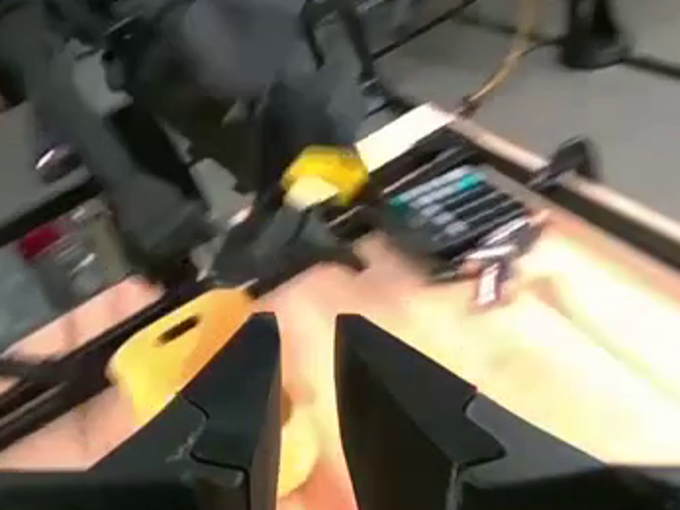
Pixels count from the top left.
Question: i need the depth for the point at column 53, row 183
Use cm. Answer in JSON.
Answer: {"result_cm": 100.2}

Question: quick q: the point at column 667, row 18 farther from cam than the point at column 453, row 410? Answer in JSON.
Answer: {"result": true}

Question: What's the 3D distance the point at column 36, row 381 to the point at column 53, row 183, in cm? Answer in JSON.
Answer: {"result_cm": 47.1}

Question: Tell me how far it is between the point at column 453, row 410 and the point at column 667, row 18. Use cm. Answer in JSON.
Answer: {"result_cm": 288.0}

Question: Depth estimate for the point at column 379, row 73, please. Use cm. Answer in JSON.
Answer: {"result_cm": 298.2}

